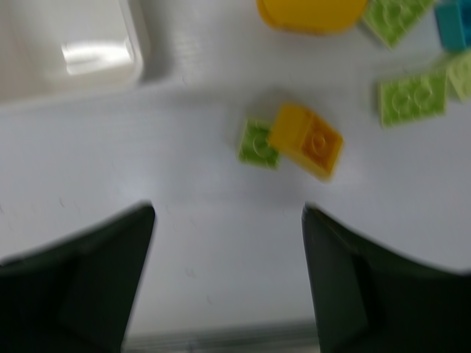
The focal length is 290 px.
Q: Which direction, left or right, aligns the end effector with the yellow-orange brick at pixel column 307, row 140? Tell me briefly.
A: My answer: right.
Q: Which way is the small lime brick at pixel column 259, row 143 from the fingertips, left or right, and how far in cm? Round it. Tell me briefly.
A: About 2 cm to the right, I think.
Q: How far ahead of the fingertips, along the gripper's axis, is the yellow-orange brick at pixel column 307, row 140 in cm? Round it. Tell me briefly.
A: Roughly 7 cm.
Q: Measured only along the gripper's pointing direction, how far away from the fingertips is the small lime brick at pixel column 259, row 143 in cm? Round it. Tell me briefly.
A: About 7 cm, forward only.
